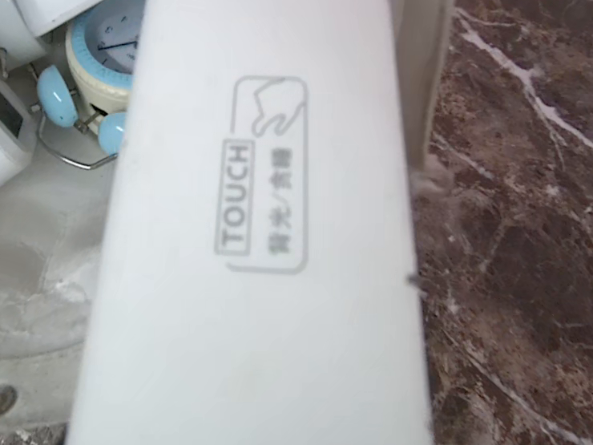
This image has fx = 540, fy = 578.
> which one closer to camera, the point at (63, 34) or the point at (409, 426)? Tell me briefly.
Going with the point at (409, 426).
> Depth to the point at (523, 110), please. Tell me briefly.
Maybe 40.1 cm.
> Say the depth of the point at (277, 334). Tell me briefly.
The depth is 7.7 cm.
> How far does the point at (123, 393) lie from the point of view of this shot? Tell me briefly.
Around 7.3 cm.
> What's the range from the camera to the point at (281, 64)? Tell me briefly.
The depth is 9.2 cm.
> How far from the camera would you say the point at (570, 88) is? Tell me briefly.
Its depth is about 41.3 cm.
